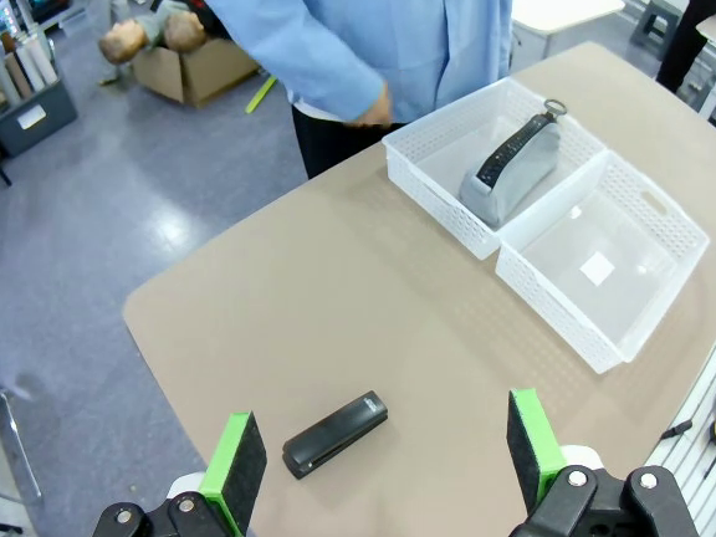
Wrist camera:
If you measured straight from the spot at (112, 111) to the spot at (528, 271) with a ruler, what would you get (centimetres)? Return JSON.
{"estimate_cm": 257.9}
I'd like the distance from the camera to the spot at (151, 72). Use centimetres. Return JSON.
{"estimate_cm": 214.2}
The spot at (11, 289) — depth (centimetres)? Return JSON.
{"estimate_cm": 161.0}
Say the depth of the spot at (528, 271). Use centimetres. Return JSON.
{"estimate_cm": 50.3}
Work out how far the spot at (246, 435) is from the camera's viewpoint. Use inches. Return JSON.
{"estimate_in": 5.3}
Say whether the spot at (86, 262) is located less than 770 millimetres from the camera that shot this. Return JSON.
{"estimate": false}
